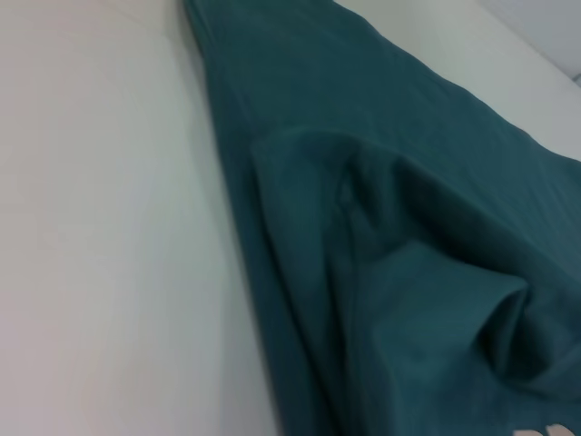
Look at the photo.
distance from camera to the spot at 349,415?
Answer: 21.9cm
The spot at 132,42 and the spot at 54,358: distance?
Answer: 17.4cm
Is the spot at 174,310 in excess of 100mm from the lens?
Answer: yes
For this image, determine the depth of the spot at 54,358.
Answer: 16.4cm
